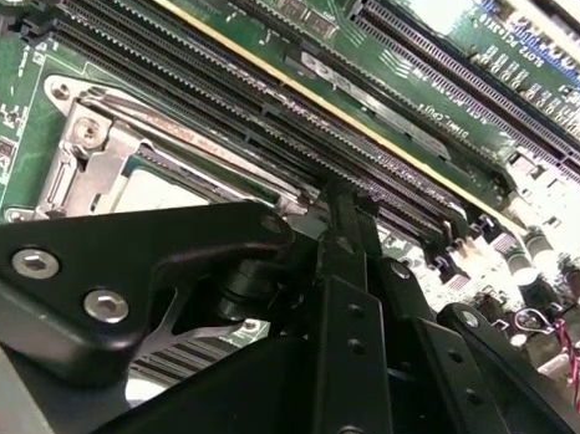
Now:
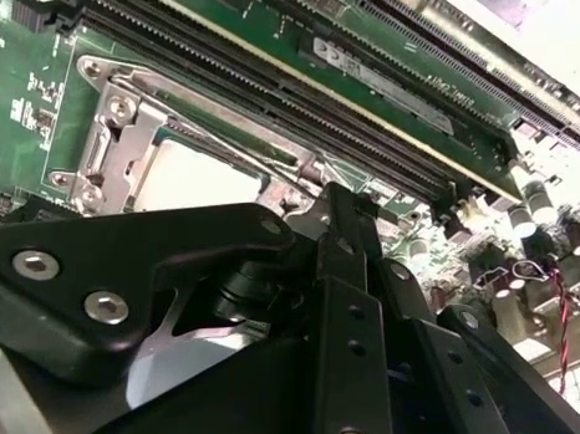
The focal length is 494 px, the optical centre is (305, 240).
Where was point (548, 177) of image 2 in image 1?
[546, 218]
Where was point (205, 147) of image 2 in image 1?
[181, 179]
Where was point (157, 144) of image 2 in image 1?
[127, 175]
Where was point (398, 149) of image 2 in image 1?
[389, 184]
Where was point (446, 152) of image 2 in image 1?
[444, 174]
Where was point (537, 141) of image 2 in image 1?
[534, 177]
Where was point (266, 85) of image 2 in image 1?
[249, 109]
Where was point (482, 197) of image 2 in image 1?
[480, 235]
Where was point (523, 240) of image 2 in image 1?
[522, 290]
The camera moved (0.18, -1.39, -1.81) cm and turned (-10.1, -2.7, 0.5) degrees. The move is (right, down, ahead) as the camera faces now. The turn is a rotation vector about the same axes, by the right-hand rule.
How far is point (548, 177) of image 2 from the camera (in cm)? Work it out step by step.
Match in image 1: (546, 218)
Lens distortion: small
Without the rotation = (546, 218) rotated by (10.1, 2.7, -0.5) degrees = (581, 125)
Shift in y = 125 − 177 = -52 px
Pixels from centre = 125 − 240 = -115 px
Depth = (focal length × move down − pixels from centre × move ahead) / shift = (494 × (-1.39) − (-115) × (-1.81)) / (-52) = (-686.66 − 208.15) / (-52) = -894.81 / (-52) = 17.2 cm
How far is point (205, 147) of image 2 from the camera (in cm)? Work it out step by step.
Match in image 1: (181, 179)
Lens distortion: small
Without the rotation = (181, 179) rotated by (10.1, 2.7, -0.5) degrees = (200, 90)
Shift in y = 90 − 147 = -57 px
Pixels from centre = 90 − 240 = -150 px
Depth = (focal length × move down − pixels from centre × move ahead) / shift = (494 × (-1.39) − (-150) × (-1.81)) / (-57) = (-686.66 − 271.5) / (-57) = -958.16 / (-57) = 16.8 cm
